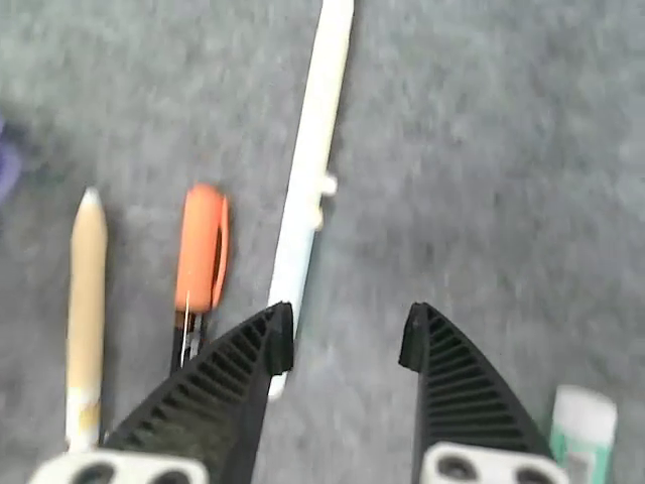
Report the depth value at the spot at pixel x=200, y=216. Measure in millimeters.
157
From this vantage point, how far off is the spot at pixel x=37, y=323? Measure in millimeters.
164
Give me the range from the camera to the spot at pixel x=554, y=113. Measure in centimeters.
17.5
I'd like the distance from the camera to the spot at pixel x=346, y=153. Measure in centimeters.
17.0
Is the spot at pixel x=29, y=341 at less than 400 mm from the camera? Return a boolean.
true
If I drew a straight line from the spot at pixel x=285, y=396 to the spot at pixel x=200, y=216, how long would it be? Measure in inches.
2.9
